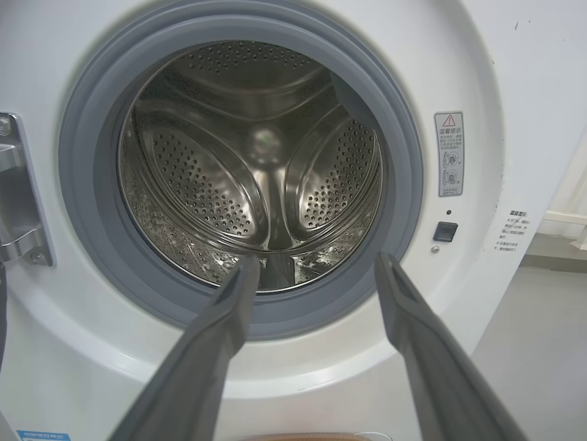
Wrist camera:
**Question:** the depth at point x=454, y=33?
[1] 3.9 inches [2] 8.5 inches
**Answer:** 2

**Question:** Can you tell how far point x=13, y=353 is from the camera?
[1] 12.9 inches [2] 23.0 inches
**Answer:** 1

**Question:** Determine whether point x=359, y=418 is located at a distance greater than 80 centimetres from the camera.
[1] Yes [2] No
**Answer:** 2

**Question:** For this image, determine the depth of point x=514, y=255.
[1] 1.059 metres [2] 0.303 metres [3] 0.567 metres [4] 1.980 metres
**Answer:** 2

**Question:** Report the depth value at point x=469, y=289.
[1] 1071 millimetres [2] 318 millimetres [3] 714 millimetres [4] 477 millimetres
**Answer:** 2

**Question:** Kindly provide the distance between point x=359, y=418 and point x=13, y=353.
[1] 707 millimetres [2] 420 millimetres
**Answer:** 2

